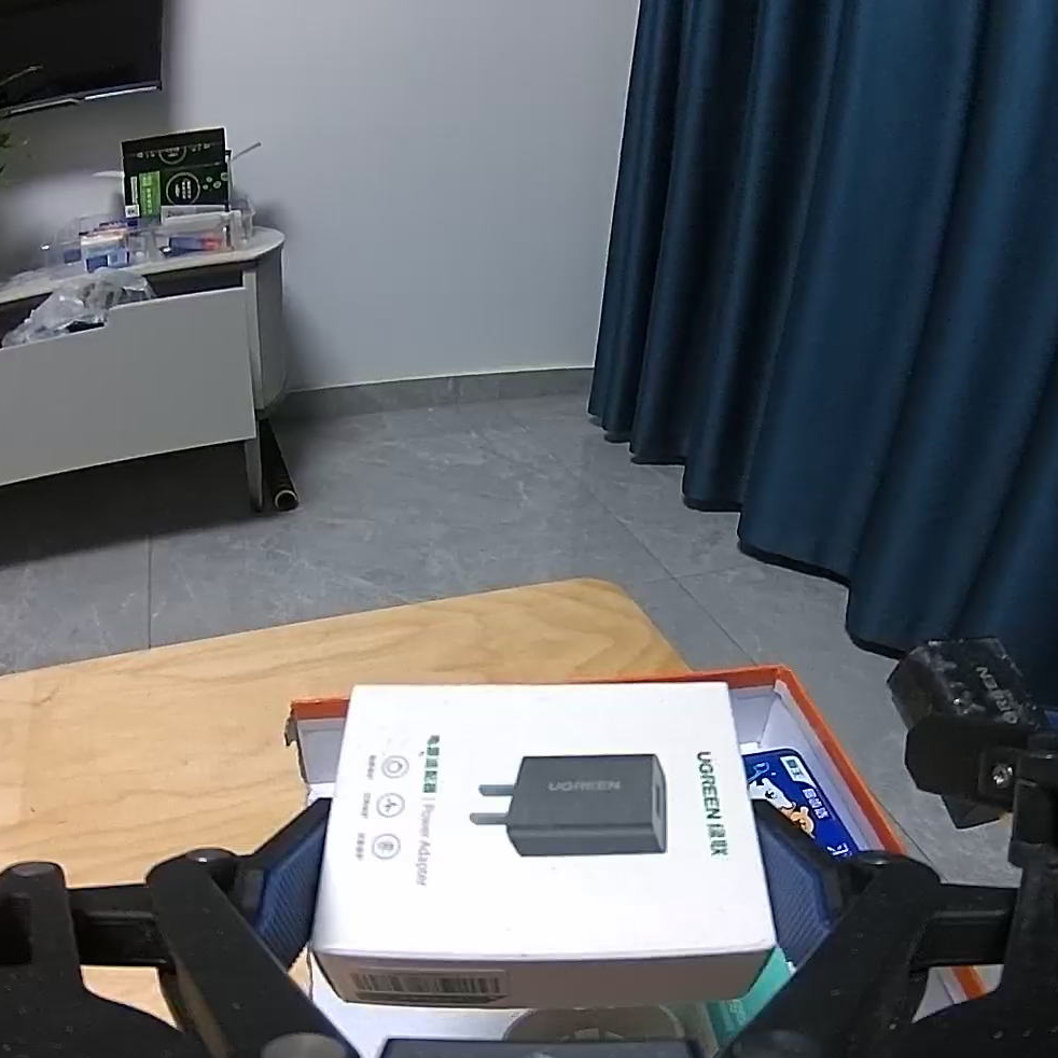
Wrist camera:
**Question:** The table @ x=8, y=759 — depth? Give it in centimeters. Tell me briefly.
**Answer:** Looking through the camera, the table @ x=8, y=759 is about 34.3 cm away.

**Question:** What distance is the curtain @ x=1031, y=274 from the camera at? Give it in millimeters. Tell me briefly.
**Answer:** The curtain @ x=1031, y=274 has a depth from the camera of 771 mm.

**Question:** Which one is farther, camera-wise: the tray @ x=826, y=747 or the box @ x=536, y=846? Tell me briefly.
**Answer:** Looking at the tray @ x=826, y=747 and the box @ x=536, y=846, the one further back is the tray.

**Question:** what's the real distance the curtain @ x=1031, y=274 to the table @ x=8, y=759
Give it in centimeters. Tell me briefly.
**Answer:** The distance separating the curtain @ x=1031, y=274 and the table @ x=8, y=759 is roughly 108.5 cm.

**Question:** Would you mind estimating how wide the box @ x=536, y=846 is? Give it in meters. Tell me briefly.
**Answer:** The width of the box @ x=536, y=846 is 0.074 m.

